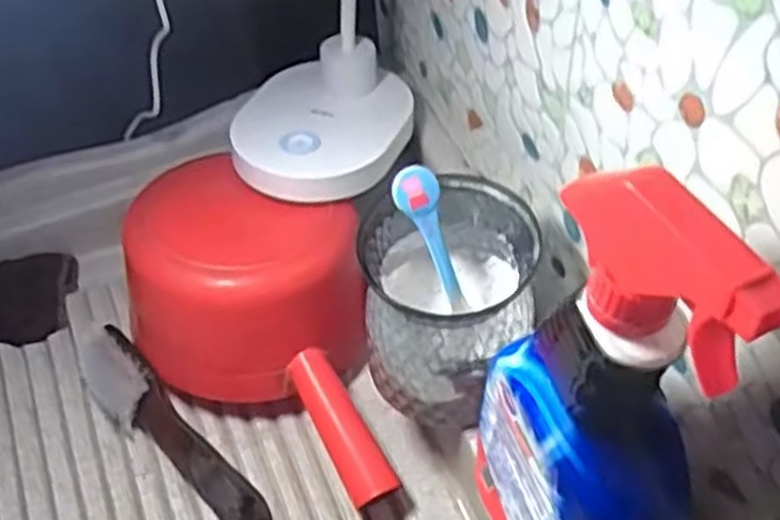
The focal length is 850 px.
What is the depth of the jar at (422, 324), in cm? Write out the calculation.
Edges: (445, 172), (445, 429)
True size ~ 15.5 cm
Size in pixels = 429 - 172 = 257 px
Depth = focal length * true size / size in pixels = 850 * 15.5 / 257 = 51.3 cm
